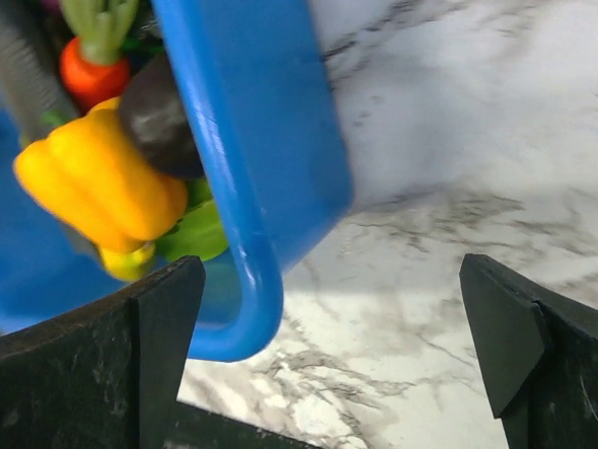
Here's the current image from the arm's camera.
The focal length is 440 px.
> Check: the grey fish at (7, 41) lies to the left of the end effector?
Yep.
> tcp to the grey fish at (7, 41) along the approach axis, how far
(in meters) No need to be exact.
0.17 m forward.
